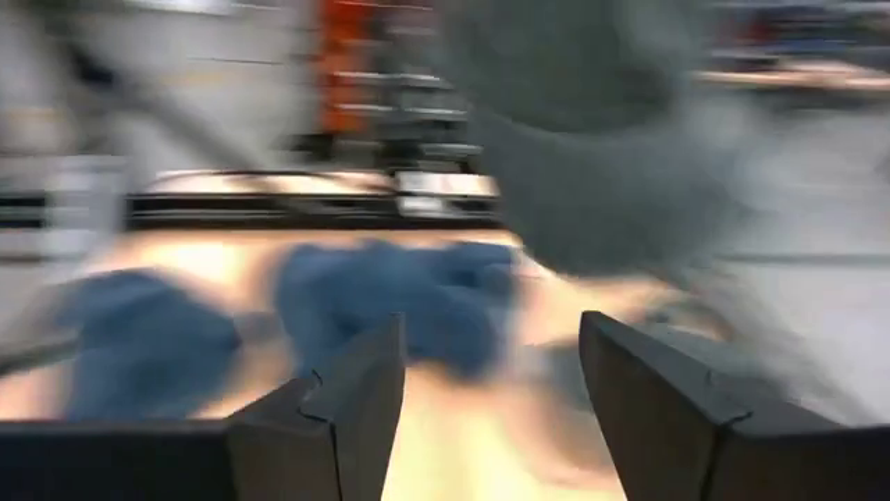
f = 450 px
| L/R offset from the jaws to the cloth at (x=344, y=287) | left by 116mm |
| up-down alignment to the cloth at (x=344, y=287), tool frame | down by 137mm |
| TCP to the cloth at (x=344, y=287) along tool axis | 319mm |
